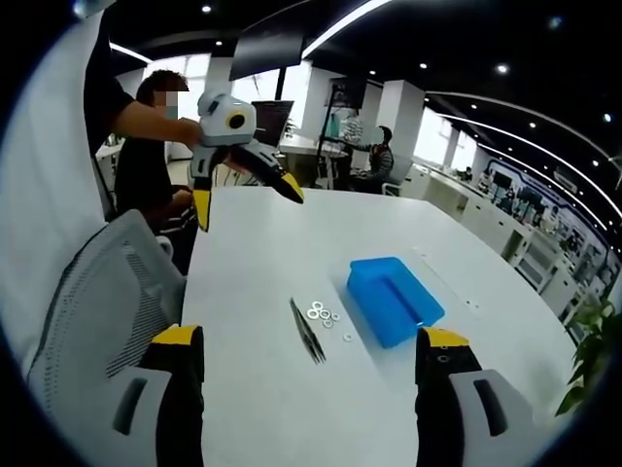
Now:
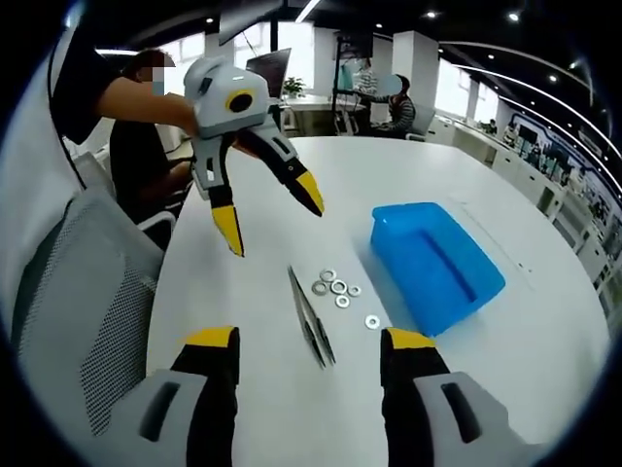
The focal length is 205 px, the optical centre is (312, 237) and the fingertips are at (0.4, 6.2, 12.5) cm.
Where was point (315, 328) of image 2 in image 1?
[312, 339]
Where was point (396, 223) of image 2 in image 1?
[366, 271]
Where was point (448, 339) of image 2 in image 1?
[399, 351]
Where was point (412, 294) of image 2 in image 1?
[375, 320]
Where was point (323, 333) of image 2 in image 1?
[317, 342]
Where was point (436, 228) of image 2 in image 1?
[396, 275]
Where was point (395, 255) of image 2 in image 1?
[364, 294]
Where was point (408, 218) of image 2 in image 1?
[375, 268]
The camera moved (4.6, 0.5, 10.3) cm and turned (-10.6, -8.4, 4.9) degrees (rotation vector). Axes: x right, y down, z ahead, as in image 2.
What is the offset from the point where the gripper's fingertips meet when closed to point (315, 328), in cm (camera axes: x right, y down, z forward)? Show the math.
In image 1: (312, 339)
Lens distortion: too large to triangulate
Depth by eye ≈ 18.6 cm
Right of the camera ≈ 0.3 cm
Down from the camera ≈ 8.8 cm
Offset = (right, down, depth) - fingertips = (0.3, 8.8, 18.6) - (0.4, 6.2, 12.5) = (-0.1, 2.6, 6.1) cm
Would the fingertips close on that exact spot? no
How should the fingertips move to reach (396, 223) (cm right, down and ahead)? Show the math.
In image 1: (366, 271)
Lens distortion: small
Without the rotation = (366, 271) rotated by (10.6, 8.4, -4.9) degrees = (400, 227)
Parallax in x = 400 - 396 = 4 px, too small to triangulate
Depth by eye ≈ 26.9 cm
Right of the camera ≈ 11.7 cm
Down from the camera ≈ -2.0 cm
Offset = (right, down, depth) - fingertips = (11.7, -2.0, 26.9) - (0.4, 6.2, 12.5) = (11.3, -8.2, 14.4) cm
Would the fingertips close on that exact spot? no
